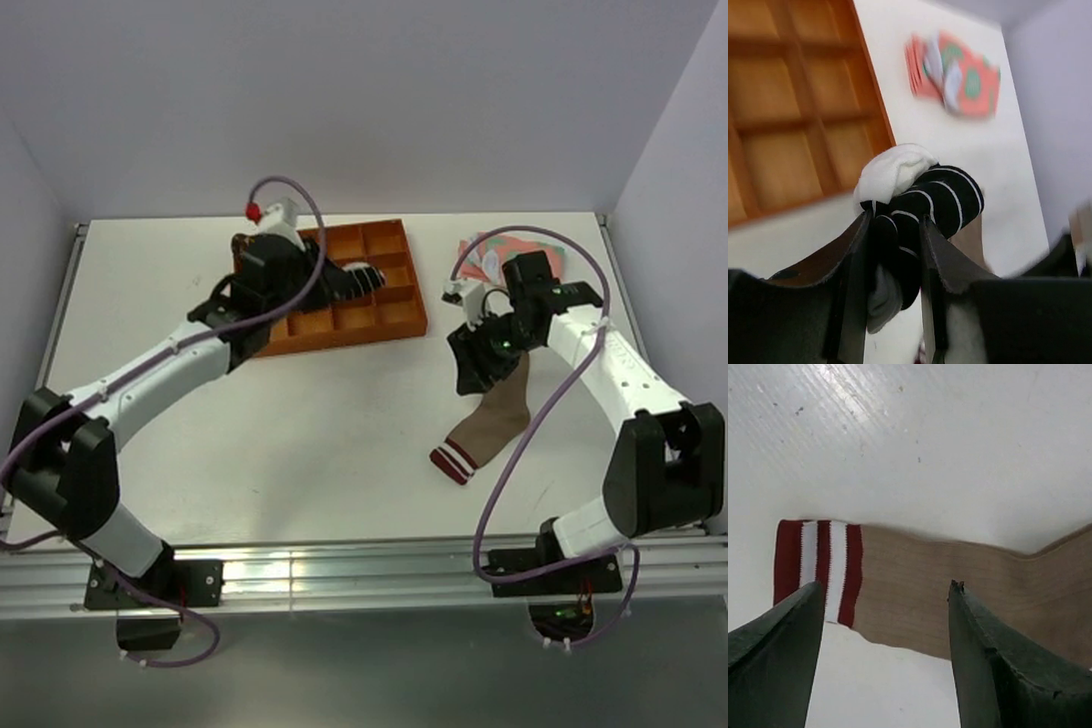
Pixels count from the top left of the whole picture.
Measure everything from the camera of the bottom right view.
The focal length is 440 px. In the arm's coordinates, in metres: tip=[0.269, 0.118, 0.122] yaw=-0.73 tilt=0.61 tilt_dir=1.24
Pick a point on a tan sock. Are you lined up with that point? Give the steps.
Tan sock: at (1025, 591)
Where the gripper would land if lowered straight down: (944, 511)
Gap right in the image ~ 0.049 m
Gap up in the image ~ -0.042 m
Image right, in the arm's axes = (cos(yaw), sin(yaw)) = (cos(-0.73), sin(-0.73)) = (0.745, -0.667)
Image up, in the arm's axes = (-sin(yaw), cos(yaw)) = (0.667, 0.745)
Move = gap right * image right + gap up * image up = 0.049 * (0.745, -0.667) + (-0.042) * (0.667, 0.745) = (0.008, -0.064) m
Goal = tip + move = (0.269, 0.118) + (0.008, -0.064) = (0.277, 0.054) m
Length of the move = sqrt(0.008**2 + (-0.064)**2) = 0.064 m
Lined up (within 0.02 m)? 0.064 >= 0.02, so no
